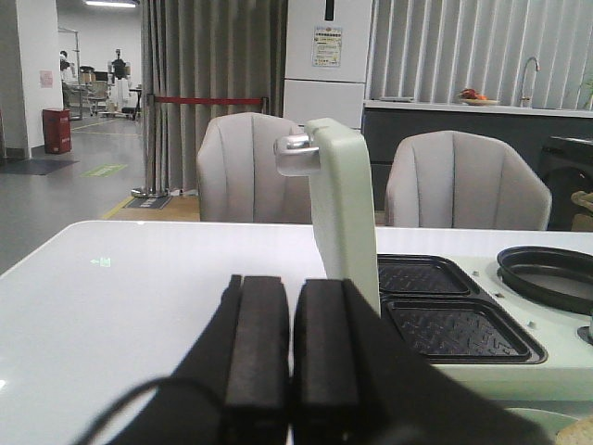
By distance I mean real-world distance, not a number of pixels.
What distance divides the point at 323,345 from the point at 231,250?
0.68 meters

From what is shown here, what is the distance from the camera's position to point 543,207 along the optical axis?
1.30 meters

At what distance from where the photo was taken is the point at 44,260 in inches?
26.83

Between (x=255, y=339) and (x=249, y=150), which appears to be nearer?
(x=255, y=339)

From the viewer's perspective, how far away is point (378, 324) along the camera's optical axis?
92 millimetres

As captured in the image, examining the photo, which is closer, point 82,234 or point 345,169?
point 345,169

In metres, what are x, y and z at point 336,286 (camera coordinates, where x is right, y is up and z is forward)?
(0.010, -0.020, 0.110)

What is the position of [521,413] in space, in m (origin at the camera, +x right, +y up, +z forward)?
(0.186, -0.176, 0.380)

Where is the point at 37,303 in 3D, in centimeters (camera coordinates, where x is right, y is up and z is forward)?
(-31.7, -12.4, 56.0)

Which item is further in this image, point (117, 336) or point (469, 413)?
point (117, 336)

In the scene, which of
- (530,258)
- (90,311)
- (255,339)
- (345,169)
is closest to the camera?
(255,339)

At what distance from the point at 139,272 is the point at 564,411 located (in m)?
0.54

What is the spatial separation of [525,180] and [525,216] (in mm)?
105

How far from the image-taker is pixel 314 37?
3.10 metres

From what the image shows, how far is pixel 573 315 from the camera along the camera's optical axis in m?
0.47

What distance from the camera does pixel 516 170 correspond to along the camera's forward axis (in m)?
1.35

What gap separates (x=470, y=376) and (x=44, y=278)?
1.794 feet

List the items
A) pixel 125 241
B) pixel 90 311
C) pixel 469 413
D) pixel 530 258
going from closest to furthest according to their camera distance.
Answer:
pixel 469 413 < pixel 90 311 < pixel 530 258 < pixel 125 241

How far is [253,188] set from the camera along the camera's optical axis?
1768mm

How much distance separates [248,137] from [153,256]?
108.3 cm

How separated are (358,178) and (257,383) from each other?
239 mm

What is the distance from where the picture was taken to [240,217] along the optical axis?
5.727ft

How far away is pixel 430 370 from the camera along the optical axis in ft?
0.26
